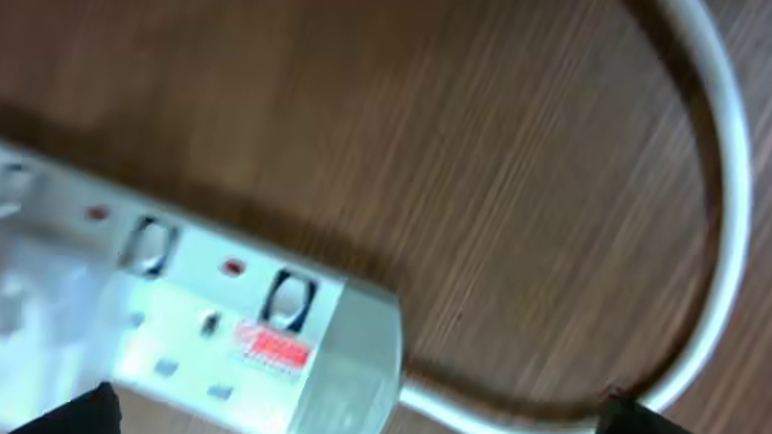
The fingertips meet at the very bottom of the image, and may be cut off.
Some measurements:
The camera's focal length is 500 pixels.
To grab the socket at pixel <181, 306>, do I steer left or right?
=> left
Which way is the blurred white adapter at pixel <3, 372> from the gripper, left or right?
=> left
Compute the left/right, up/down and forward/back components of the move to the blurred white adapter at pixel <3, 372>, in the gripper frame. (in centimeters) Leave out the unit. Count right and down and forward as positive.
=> -11.1, 3.1, 4.9
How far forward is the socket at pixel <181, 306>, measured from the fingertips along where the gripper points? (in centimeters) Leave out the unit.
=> 8.1
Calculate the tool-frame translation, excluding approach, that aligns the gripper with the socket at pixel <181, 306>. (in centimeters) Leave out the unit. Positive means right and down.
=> -6.5, 2.7
